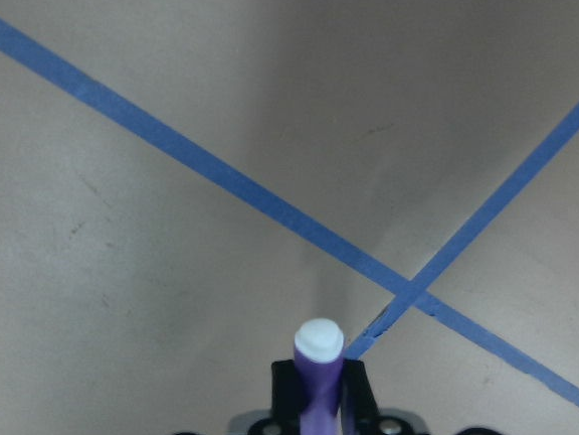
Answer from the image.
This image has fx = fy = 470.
For this photo, is the point at (331, 390) or the point at (398, 177) closer to the camera?
A. the point at (398, 177) B. the point at (331, 390)
Answer: B
Guess how far the point at (201, 358) is from the lens.
A. 23 cm B. 59 cm C. 37 cm D. 14 cm
Answer: A
Is the camera more than 15 cm away from the point at (433, 174)?
A. No B. Yes
Answer: B
what is distance of the point at (193, 212) to the camera
A. 20 cm B. 9 cm C. 4 cm D. 2 cm
Answer: A
